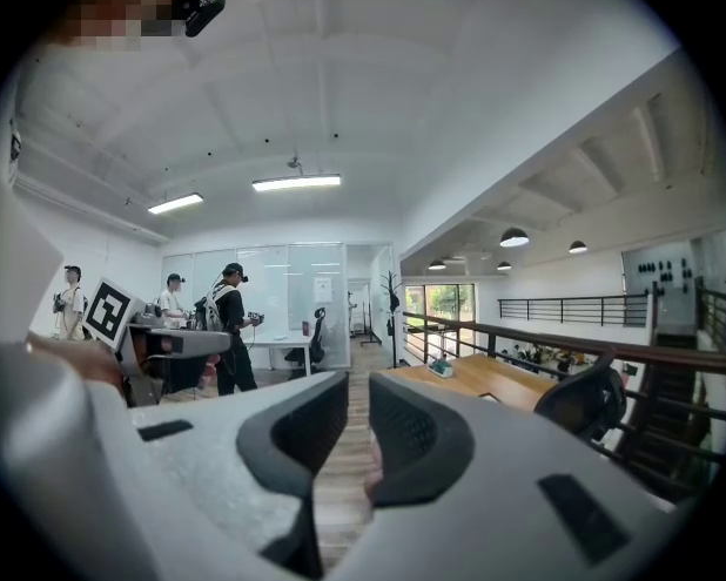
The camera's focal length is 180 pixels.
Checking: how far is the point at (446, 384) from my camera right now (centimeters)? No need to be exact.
94 centimeters, roughly.

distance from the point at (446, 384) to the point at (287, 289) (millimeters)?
It comes to 2967 millimeters.

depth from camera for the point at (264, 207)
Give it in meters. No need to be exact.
Estimated at 3.08 meters.

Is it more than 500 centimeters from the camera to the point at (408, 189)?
no

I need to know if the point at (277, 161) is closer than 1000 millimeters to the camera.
no

